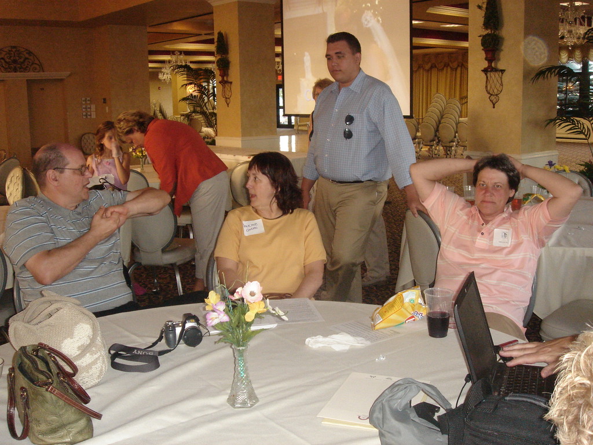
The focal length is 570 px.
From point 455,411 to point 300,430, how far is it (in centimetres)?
37

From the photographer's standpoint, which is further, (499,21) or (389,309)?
(499,21)

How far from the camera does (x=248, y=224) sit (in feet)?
8.29

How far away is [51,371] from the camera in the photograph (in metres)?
1.28

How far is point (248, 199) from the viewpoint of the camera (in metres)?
5.04

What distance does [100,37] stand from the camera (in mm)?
12672

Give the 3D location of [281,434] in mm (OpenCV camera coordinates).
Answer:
(-33, 466, 1260)

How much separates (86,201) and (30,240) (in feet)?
1.24

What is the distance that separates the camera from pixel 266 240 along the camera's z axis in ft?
8.35

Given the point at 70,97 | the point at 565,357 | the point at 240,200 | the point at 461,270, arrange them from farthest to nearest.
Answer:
the point at 70,97 > the point at 240,200 > the point at 461,270 > the point at 565,357

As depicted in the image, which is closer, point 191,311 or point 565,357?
point 565,357

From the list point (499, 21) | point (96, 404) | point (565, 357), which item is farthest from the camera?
point (499, 21)

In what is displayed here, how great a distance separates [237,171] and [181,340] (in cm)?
342

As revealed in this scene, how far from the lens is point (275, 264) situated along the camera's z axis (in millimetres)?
2537

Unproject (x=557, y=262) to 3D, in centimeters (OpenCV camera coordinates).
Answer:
(128, 20, 281)

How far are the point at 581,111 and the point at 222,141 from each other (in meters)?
5.08

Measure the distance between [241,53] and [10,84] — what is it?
7.15 m

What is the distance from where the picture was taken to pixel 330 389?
1460 mm

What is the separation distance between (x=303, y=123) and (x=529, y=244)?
13.0 m

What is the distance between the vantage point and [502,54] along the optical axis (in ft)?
20.8

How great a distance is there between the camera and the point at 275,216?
2.60m

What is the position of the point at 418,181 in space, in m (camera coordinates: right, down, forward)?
(0.57, -0.19, 2.68)
